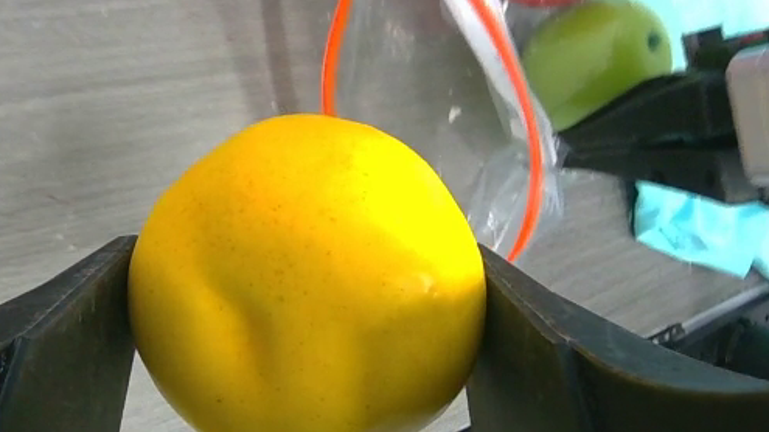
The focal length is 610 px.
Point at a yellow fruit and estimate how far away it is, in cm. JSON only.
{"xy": [308, 285], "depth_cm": 10.4}
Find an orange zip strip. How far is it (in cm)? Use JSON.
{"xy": [331, 52], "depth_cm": 31.4}
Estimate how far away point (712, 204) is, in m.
0.451
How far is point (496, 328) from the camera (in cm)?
11.0
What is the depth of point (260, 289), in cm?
10.5
